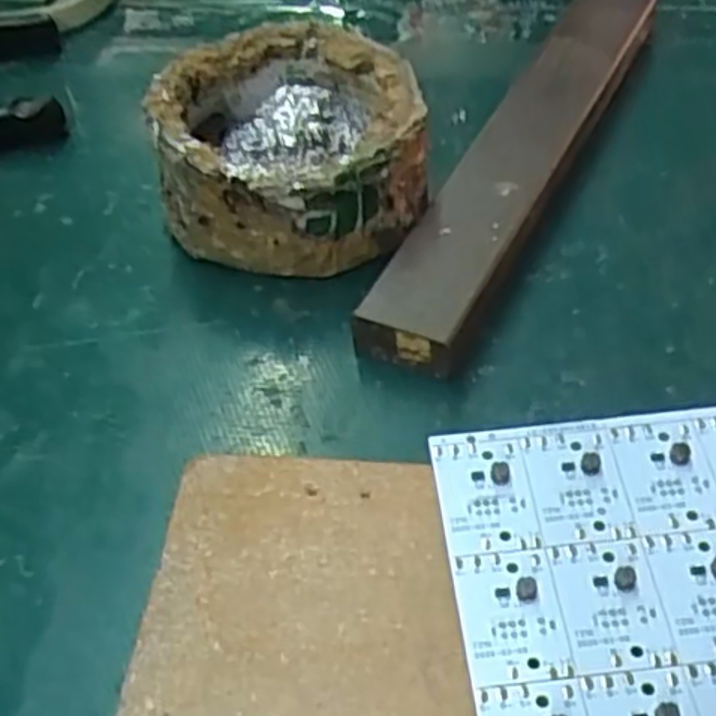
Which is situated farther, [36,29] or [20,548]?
[36,29]

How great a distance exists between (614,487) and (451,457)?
3.8cm

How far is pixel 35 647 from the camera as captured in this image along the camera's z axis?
20.3cm

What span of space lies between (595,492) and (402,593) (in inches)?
1.95

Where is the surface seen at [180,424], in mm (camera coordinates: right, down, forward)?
(-48, 19, 248)

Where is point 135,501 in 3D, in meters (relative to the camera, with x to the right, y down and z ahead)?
(-0.057, 0.037, 0.230)

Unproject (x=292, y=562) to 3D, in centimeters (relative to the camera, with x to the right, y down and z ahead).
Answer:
(-1.5, 4.7, 20.5)

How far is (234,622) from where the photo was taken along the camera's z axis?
195mm

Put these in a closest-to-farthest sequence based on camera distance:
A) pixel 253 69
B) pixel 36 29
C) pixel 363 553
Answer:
pixel 363 553 < pixel 253 69 < pixel 36 29

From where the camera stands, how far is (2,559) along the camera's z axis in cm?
22.0

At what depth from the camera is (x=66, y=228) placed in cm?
30.8

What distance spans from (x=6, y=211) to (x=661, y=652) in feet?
0.821

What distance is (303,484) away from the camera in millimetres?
220

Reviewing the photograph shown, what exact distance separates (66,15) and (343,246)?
0.634 ft

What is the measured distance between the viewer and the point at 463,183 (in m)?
0.292

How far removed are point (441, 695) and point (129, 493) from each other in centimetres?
9.8

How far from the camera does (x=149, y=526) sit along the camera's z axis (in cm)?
22.5

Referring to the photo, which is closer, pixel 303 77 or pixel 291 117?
pixel 291 117

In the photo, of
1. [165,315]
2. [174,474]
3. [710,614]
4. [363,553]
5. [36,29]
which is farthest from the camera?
[36,29]

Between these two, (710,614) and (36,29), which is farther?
(36,29)

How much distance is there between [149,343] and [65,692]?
108 mm

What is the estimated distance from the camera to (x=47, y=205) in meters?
0.316

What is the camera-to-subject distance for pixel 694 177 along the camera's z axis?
317 mm
